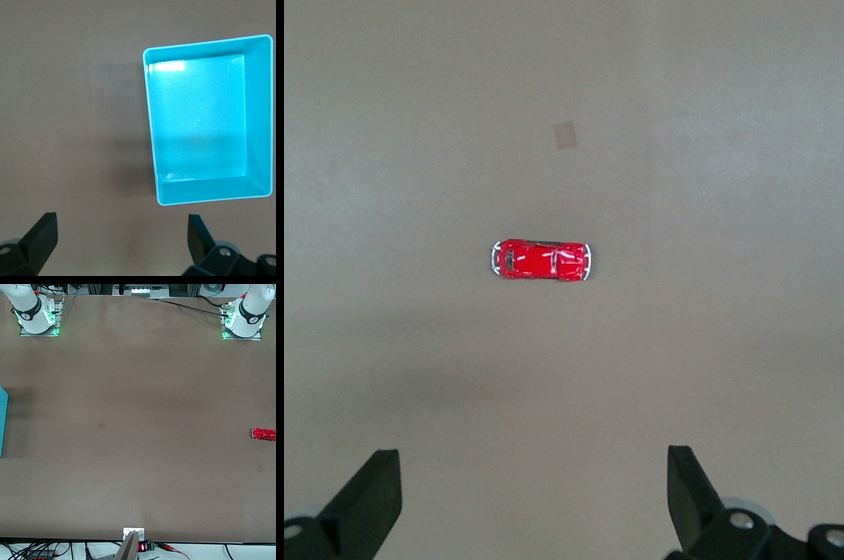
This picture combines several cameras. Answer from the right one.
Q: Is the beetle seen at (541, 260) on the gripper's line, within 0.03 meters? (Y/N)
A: N
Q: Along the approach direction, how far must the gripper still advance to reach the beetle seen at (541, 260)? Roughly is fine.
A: 35 centimeters ahead.
